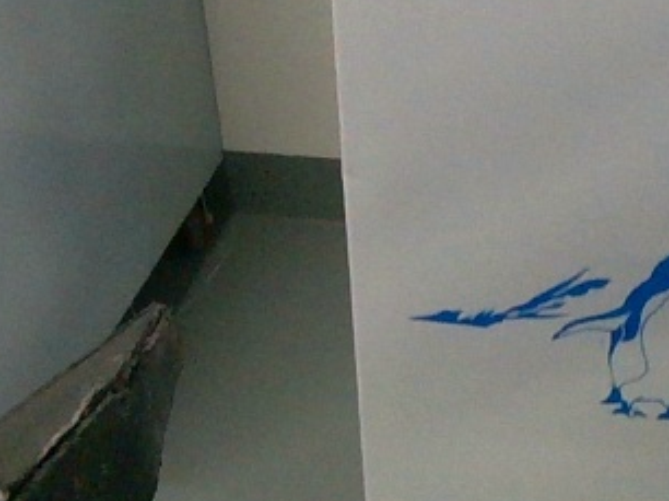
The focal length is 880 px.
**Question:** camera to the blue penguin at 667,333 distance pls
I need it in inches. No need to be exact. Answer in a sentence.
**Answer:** The camera is separated from the blue penguin at 667,333 by 19 in.

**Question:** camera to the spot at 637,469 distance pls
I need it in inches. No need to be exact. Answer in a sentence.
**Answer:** The camera is separated from the spot at 637,469 by 21 in.

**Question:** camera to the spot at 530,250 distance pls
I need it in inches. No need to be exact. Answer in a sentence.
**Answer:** The camera is separated from the spot at 530,250 by 18 in.

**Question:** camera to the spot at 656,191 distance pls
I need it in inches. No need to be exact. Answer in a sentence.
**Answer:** The camera is separated from the spot at 656,191 by 17 in.

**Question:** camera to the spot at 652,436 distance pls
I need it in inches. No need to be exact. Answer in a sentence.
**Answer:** The camera is separated from the spot at 652,436 by 20 in.

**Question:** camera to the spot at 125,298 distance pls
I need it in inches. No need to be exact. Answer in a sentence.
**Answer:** The camera is separated from the spot at 125,298 by 39 in.

